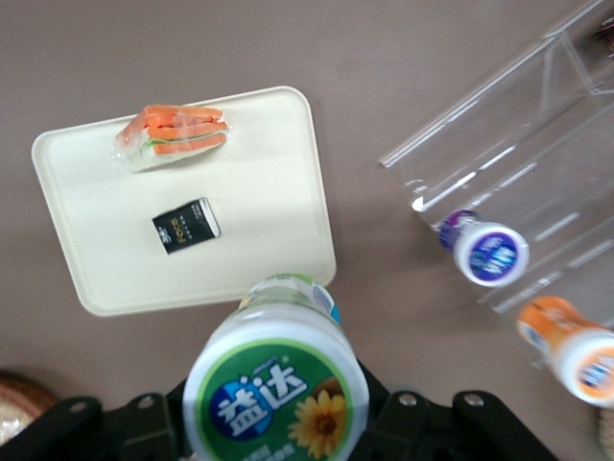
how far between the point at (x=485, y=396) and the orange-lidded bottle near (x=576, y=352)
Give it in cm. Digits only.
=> 23.0
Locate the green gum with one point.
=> (x=276, y=383)
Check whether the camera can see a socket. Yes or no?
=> no
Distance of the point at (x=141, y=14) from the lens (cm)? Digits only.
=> 45.2
